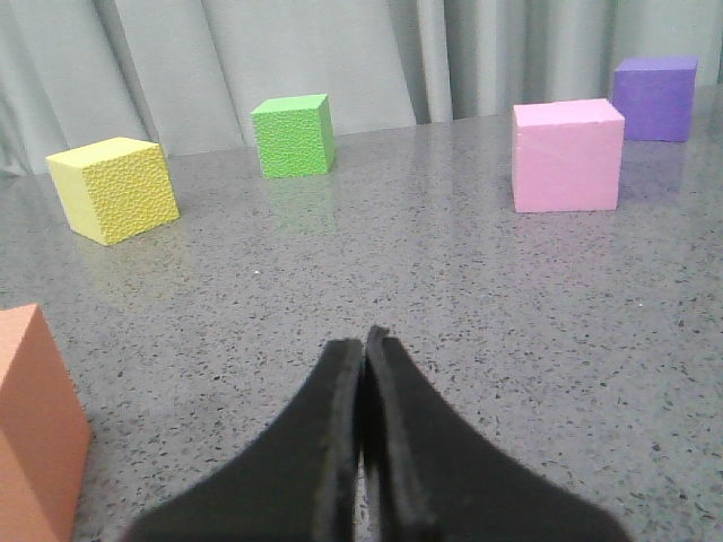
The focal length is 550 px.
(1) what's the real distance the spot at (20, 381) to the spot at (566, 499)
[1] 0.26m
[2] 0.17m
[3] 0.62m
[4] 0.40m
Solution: [2]
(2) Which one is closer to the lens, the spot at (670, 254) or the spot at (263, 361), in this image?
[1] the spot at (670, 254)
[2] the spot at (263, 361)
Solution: [2]
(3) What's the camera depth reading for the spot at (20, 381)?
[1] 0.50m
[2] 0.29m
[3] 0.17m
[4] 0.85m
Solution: [3]
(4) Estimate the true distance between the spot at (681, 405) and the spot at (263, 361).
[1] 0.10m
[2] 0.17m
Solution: [2]
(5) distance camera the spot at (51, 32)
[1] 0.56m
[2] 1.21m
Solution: [1]
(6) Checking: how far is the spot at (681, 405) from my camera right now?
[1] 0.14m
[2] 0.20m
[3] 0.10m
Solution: [2]
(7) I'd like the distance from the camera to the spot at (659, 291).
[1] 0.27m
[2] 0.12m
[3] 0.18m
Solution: [1]
